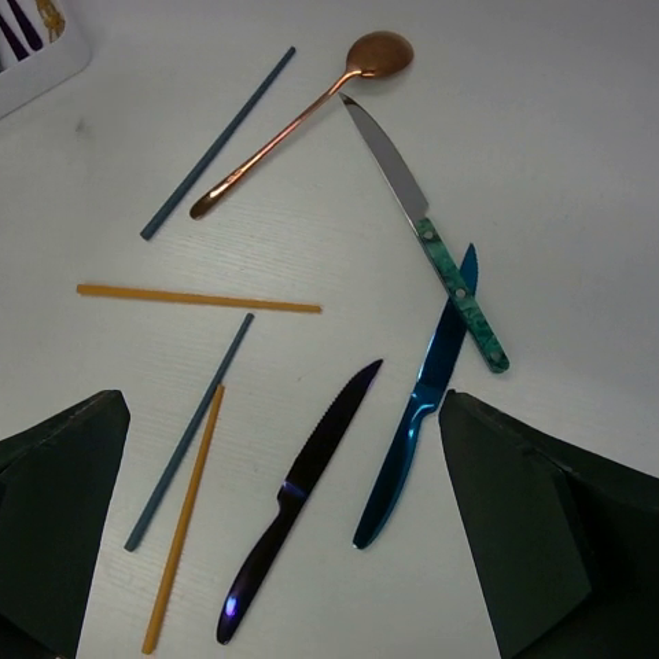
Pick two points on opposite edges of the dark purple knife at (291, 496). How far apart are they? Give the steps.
Actual size: about 20.0 cm
Endpoints: (217, 632), (362, 369)
Size in pixels = sqrt((362 - 217)^2 + (632 - 369)^2) = 300 px
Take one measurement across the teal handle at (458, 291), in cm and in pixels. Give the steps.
Actual size: about 11.4 cm
Endpoints: (419, 220), (503, 371)
Size in pixels = sqrt((503 - 419)^2 + (371 - 220)^2) = 173 px
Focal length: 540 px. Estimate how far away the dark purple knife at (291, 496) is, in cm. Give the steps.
Depth = focal length * actual size / size in pixels = 540 * 20.0 / 300 = 36.0 cm
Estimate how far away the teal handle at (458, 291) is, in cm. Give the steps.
Depth = focal length * actual size / size in pixels = 540 * 11.4 / 173 = 35.6 cm
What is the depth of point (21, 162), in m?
0.444
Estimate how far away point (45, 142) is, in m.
0.443
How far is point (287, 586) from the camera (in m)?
0.355
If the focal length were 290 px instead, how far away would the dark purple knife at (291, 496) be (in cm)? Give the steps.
Depth = focal length * actual size / size in pixels = 290 * 20.0 / 300 = 19.3 cm
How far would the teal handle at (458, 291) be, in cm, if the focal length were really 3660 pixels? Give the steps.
Depth = focal length * actual size / size in pixels = 3660 * 11.4 / 173 = 241.2 cm
